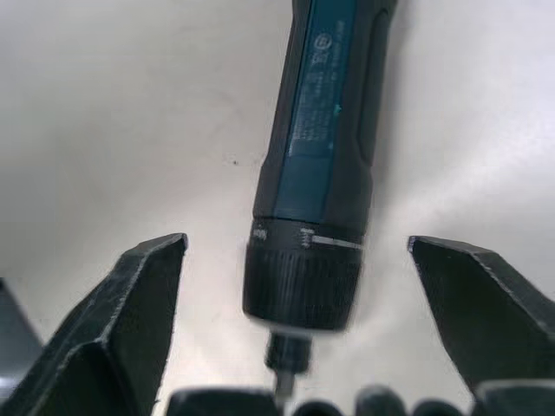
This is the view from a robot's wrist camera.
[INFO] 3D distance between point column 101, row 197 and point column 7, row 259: 1.8 in.
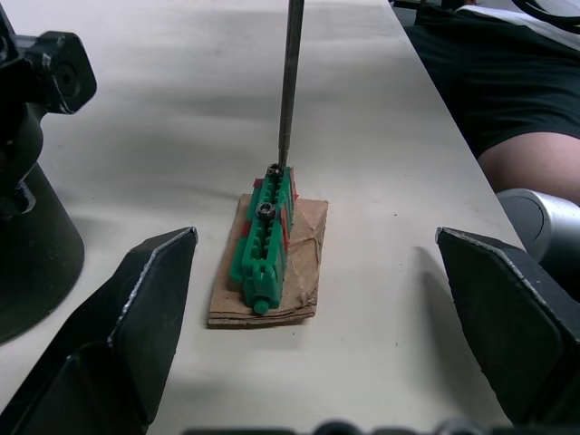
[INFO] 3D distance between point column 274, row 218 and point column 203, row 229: 1.2 in.
